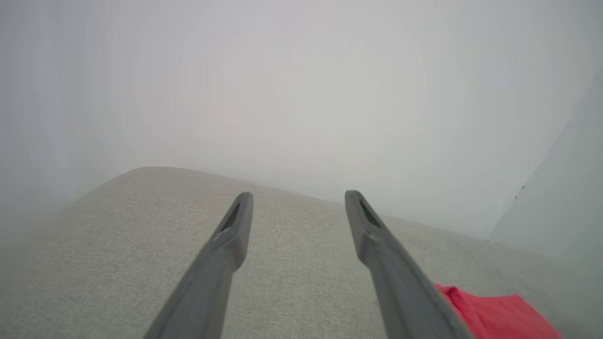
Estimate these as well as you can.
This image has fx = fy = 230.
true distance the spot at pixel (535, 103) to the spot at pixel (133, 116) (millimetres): 1070
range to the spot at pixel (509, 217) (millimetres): 724
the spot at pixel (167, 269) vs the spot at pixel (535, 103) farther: spot at pixel (535, 103)
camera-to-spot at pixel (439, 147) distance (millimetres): 636
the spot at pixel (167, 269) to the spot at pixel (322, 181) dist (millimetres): 471
